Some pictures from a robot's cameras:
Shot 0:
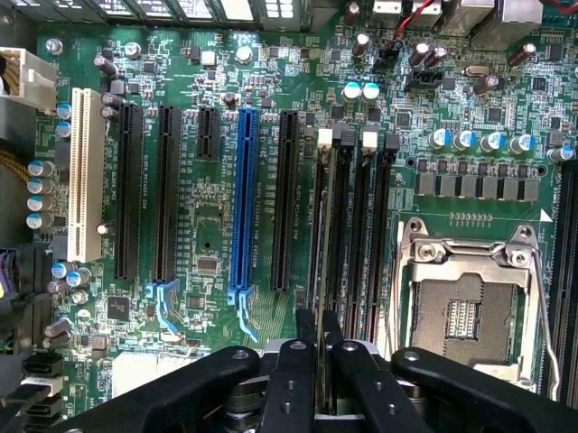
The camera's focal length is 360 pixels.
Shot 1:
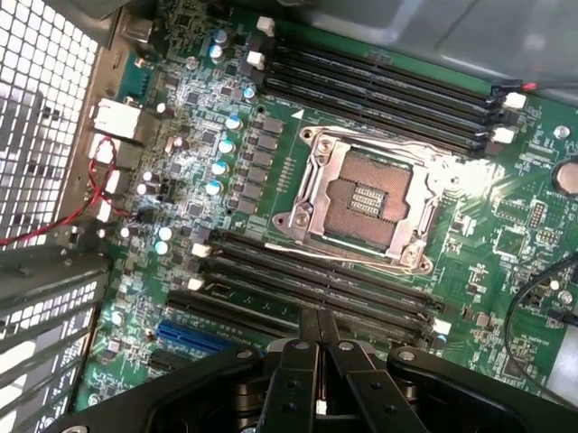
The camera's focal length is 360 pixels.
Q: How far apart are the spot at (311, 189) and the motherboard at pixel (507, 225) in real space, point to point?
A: 12.2 centimetres
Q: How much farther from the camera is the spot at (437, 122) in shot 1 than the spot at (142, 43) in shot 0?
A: 2.8 centimetres
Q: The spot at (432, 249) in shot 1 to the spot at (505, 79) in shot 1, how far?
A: 10.8 centimetres
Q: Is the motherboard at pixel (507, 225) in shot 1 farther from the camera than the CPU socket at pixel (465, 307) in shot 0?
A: yes
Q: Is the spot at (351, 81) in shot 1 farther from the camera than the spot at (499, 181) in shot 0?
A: yes
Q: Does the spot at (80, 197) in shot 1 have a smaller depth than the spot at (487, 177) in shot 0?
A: no
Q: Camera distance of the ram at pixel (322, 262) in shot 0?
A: 18.3 centimetres
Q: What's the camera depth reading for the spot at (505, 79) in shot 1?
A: 20.4 centimetres
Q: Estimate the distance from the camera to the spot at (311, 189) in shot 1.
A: 21.6 centimetres
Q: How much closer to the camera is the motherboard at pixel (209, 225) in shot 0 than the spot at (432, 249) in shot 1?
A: 3.1 centimetres
